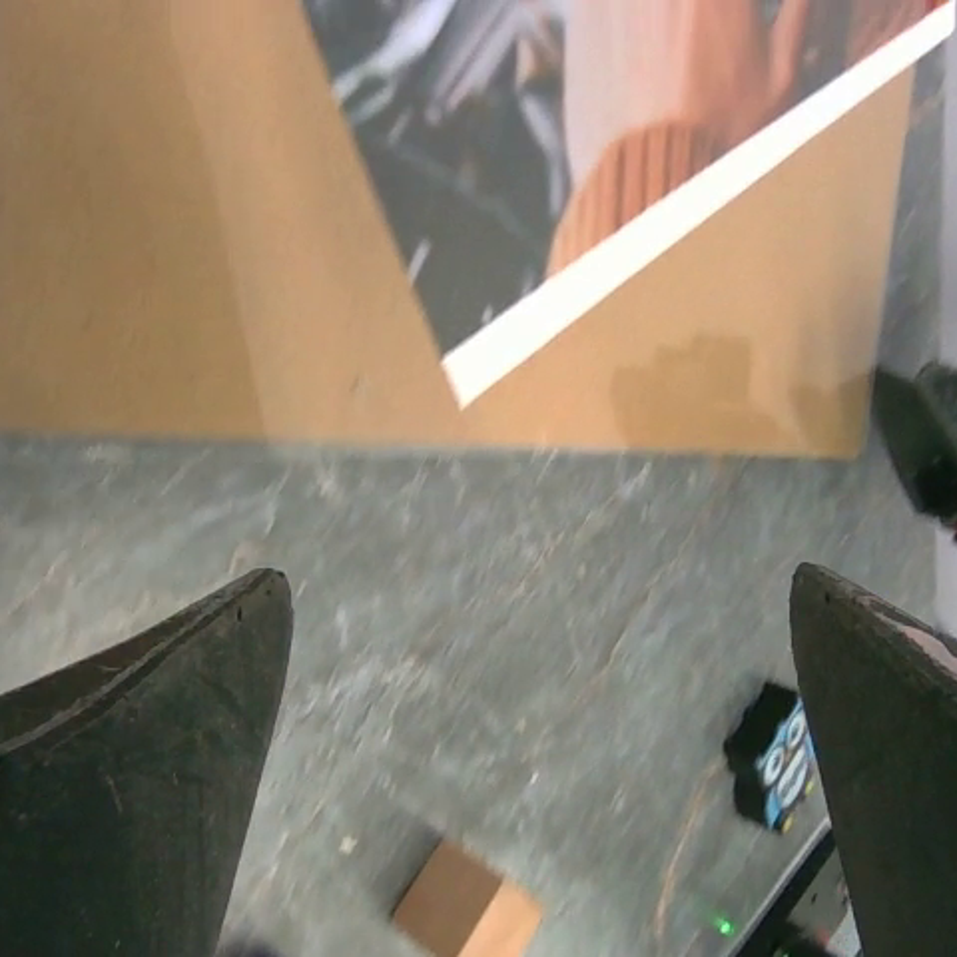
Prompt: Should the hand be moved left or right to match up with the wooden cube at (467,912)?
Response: left

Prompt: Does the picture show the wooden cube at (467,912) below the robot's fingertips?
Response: yes

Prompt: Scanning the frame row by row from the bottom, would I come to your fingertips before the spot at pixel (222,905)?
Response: no

